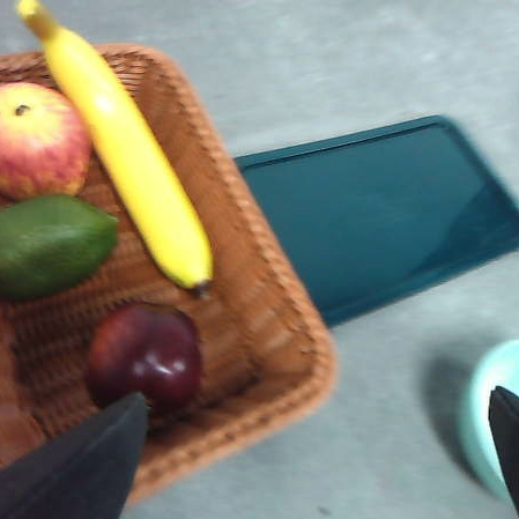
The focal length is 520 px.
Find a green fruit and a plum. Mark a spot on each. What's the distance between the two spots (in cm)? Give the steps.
Green fruit: at (39, 244), depth ≈ 30.1 cm
Plum: at (146, 354), depth ≈ 28.5 cm
Difference across the image ≈ 9.0 cm
Depth difference = 30.1 − 28.5 = 1.6 cm
Distance = √(difference across the image² + depth difference²) = √(9.0² + 1.6²) = 9.1 cm
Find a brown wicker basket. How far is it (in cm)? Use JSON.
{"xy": [275, 312], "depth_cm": 33.5}
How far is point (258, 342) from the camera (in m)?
0.348
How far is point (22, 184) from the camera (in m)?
0.322
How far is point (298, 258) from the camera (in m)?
0.416
